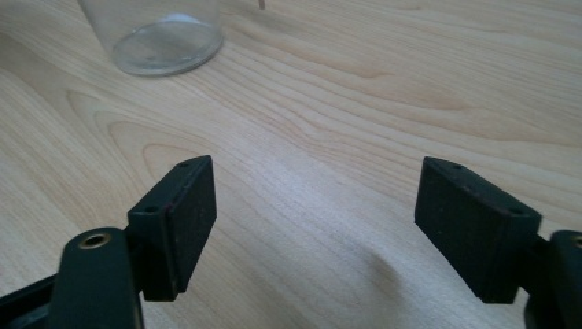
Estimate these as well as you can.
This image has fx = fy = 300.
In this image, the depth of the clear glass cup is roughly 166 mm.
